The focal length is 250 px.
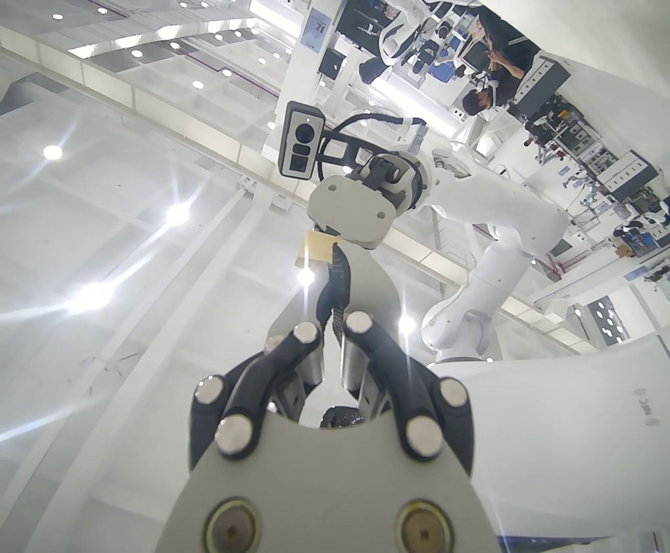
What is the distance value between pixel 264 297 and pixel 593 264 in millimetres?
6859

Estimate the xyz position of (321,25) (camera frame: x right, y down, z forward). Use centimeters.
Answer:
(-25.1, -418.4, 418.8)

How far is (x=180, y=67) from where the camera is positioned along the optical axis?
17.010ft

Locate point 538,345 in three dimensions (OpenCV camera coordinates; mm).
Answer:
(4732, 1897, 5636)

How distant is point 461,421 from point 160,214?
515.6cm

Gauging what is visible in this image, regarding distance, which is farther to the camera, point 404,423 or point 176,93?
point 176,93

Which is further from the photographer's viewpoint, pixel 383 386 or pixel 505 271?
pixel 505 271

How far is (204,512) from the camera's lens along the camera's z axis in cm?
4.7

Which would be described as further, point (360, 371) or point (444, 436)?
point (360, 371)

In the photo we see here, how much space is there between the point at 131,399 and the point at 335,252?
4648mm

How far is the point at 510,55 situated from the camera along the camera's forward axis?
1.87 metres

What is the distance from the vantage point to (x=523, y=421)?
1.055ft

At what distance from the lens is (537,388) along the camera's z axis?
0.34 m

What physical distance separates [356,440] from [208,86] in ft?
23.89

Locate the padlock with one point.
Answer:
(319,247)

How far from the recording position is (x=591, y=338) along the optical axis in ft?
17.34

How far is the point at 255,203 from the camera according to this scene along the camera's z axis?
5.19 m

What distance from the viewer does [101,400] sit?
301.2cm
